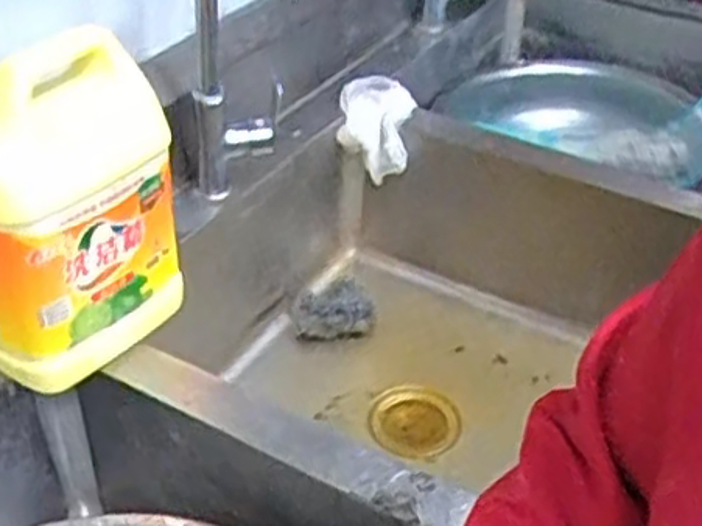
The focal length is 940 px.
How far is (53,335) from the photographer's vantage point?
844mm

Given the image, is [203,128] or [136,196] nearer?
[136,196]

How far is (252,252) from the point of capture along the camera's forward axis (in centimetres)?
126.6

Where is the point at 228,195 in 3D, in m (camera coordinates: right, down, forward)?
(-0.150, -0.083, 1.160)

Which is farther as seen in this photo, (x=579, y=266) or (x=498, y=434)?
(x=579, y=266)

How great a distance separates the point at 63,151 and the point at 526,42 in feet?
3.994

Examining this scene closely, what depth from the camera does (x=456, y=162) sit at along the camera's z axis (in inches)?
58.24

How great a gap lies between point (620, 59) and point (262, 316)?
0.894m

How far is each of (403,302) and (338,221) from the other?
0.508 feet

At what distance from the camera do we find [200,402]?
2.807 ft

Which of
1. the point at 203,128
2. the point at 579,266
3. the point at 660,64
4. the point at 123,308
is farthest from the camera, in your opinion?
the point at 660,64

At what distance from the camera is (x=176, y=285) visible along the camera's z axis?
0.958 metres

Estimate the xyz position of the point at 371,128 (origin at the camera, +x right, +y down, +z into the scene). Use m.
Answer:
(0.029, -0.190, 1.331)

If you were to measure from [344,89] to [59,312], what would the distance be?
2.166ft

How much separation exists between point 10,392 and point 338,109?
637 millimetres

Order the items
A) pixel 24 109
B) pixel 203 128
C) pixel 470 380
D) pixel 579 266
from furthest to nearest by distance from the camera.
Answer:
pixel 579 266 > pixel 470 380 > pixel 203 128 > pixel 24 109

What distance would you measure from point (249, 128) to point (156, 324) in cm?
30.5

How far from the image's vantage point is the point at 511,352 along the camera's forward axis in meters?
1.341

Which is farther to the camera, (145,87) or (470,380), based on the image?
(470,380)

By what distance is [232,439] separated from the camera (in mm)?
850

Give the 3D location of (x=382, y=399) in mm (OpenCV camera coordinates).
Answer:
(42, 182, 1259)

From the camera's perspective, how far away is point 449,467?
1.131 m

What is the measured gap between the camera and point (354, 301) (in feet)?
4.526
